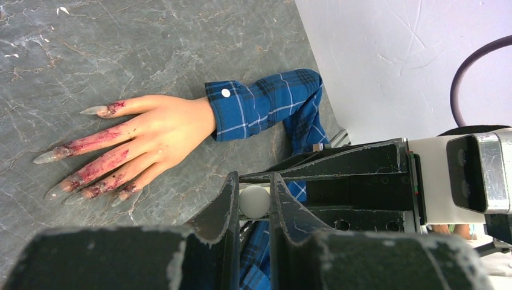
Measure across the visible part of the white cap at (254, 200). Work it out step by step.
True span: about 1.6 cm
Endpoints: (254, 185), (254, 219)
Span in pixels = 219 - 185 = 34 px
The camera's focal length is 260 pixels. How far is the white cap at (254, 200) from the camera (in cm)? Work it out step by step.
Depth = focal length * true span / span in pixels = 260 * 1.6 / 34 = 12.2 cm
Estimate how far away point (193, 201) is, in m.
0.345
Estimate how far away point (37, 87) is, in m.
0.241
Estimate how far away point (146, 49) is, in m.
0.334
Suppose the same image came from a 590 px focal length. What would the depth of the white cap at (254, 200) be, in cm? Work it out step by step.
Depth = focal length * true span / span in pixels = 590 * 1.6 / 34 = 27.8 cm
